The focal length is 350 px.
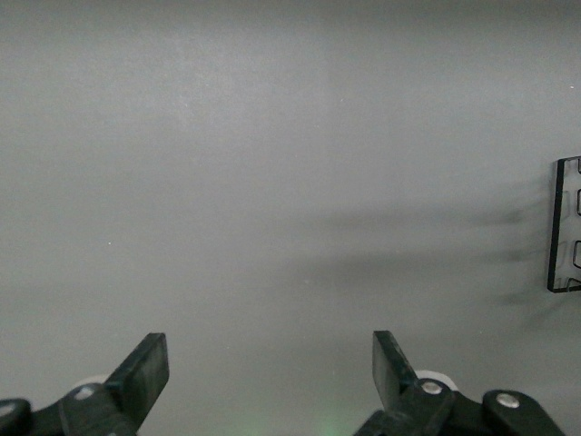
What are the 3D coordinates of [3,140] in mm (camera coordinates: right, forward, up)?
(-430, 517, 121)

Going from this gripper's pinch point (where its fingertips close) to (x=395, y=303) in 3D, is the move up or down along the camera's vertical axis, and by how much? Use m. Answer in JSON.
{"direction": "down", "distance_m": 0.077}

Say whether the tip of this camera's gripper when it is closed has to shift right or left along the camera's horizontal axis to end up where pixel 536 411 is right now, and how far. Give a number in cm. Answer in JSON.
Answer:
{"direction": "right", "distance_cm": 7.5}

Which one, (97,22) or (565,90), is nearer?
(97,22)

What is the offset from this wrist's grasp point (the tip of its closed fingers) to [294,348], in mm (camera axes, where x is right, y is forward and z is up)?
(13, 449, -158)

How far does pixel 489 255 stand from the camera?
0.58 m

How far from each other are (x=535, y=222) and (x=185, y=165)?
56.8 centimetres

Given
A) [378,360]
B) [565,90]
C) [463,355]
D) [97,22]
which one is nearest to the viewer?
[378,360]

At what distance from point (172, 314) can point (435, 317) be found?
449 mm

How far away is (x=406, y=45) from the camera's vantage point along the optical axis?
50.2 centimetres

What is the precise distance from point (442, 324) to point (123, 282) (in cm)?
54.5

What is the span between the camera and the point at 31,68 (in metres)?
0.49

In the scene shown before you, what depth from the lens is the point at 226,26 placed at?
1.605 ft

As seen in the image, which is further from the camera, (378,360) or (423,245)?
(423,245)

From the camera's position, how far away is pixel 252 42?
0.49 meters

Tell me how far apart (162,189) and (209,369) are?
324 millimetres

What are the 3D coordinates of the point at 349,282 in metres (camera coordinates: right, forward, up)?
(0.094, 0.587, -0.102)

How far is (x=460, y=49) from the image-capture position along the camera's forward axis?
1.657 ft

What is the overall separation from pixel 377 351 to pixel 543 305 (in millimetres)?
621

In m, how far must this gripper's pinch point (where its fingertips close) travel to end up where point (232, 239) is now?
0.41

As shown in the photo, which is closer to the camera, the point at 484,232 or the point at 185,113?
the point at 185,113

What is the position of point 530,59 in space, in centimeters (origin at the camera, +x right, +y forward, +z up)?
(34.8, 51.1, 23.8)

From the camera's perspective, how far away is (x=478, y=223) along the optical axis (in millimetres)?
569

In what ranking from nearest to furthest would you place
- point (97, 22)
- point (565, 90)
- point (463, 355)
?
point (97, 22) → point (565, 90) → point (463, 355)

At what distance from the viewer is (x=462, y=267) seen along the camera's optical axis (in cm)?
58.6

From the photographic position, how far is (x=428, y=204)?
559 millimetres

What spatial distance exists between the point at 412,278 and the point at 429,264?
0.119ft
